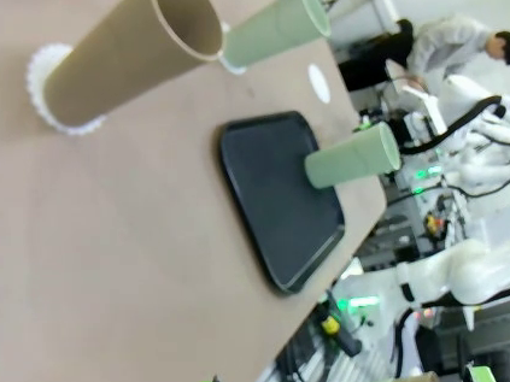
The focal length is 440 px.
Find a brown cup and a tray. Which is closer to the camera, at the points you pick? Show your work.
Brown cup: pixel (133, 52), depth ≈ 28.5 cm
Tray: pixel (279, 198), depth ≈ 68.8 cm
Compare the depths: 28.5 < 68.8
Answer: brown cup
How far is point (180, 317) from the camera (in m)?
0.43
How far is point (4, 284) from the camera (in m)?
0.27
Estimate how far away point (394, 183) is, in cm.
272.7
